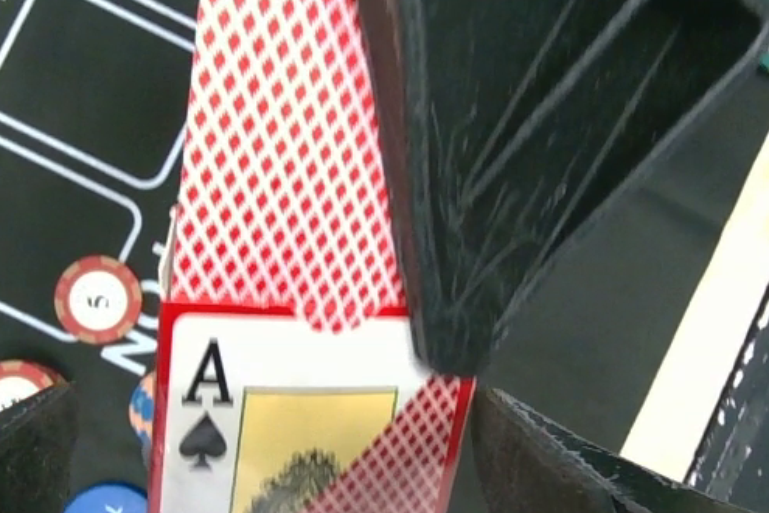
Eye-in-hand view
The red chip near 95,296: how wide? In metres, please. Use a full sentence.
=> To grasp the red chip near 95,296, the gripper must open about 0.040 m.
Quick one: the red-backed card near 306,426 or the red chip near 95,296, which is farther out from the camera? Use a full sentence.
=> Ranking the red chip near 95,296 and the red-backed card near 306,426 by depth, the farther comes out as the red chip.
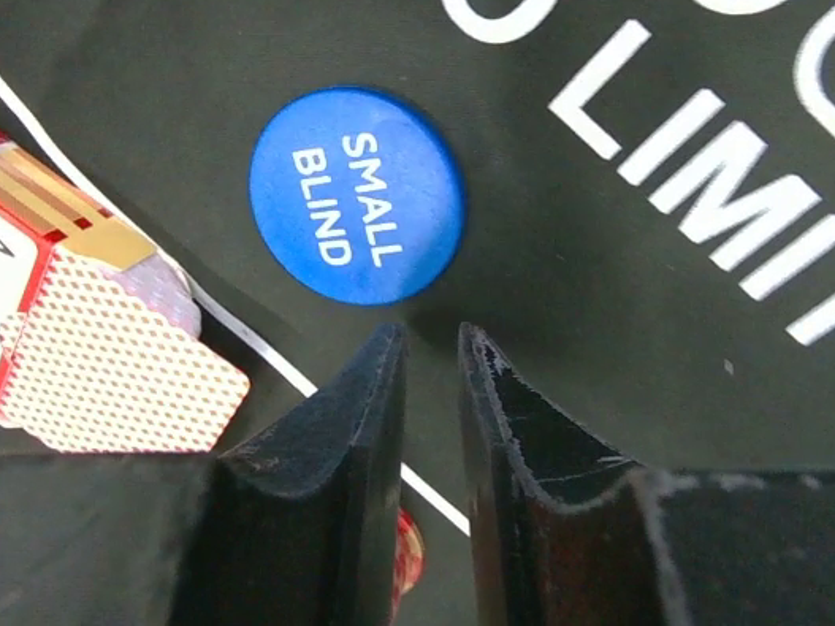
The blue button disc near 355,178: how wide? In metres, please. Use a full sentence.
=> To grasp the blue button disc near 355,178, the gripper must open about 0.048 m.
